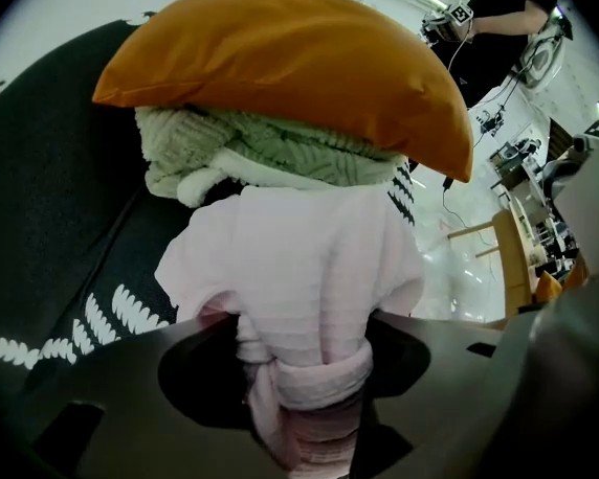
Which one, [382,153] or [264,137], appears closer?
[264,137]

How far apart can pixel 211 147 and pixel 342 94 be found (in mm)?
174

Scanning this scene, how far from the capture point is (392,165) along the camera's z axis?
25.0 cm

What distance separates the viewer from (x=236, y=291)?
6.8cm

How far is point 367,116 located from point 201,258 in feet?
0.684

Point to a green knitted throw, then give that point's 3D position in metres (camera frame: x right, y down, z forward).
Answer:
(262, 154), at (-0.055, -0.129, 0.216)

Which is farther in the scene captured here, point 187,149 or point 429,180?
point 429,180

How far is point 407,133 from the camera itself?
0.509 ft

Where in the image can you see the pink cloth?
(302, 270)

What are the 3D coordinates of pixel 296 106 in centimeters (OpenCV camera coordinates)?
(-0.2, -13.9, 13.4)

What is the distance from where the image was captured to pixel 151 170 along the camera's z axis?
0.174 metres

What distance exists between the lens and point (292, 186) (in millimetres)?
238

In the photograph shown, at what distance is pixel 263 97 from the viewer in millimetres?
122

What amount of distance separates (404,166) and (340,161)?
278 millimetres

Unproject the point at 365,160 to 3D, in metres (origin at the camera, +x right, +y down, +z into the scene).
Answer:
(0.109, -0.128, 0.230)

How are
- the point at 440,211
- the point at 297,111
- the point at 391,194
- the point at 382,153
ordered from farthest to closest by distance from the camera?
the point at 440,211, the point at 391,194, the point at 382,153, the point at 297,111

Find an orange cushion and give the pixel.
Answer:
(292, 70)

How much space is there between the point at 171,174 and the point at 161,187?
0.112 feet

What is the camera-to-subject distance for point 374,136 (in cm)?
17.2

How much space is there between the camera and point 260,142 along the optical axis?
203 millimetres
